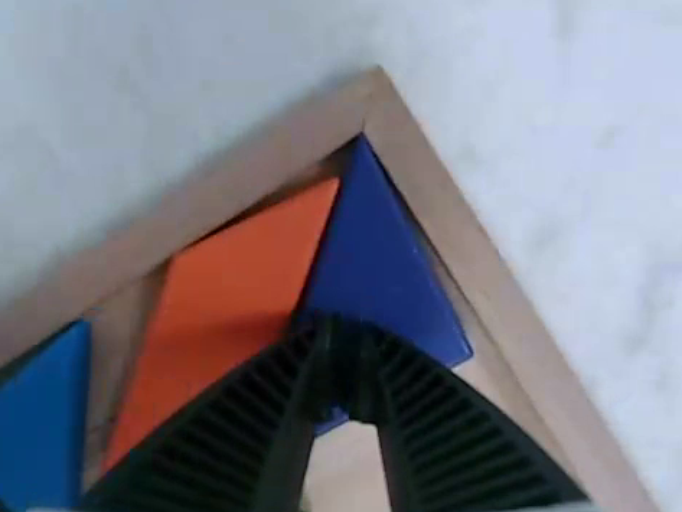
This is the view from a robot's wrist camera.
In this picture, how far from the camera is the spot at [614, 414]?
Answer: 13.3 centimetres
Q: distance between the spot at [467, 447] and the spot at [358, 315]?
Answer: 4.4 centimetres
Distance between the spot at [10, 82] and the spot at [335, 192] please
Answer: 6.5 centimetres
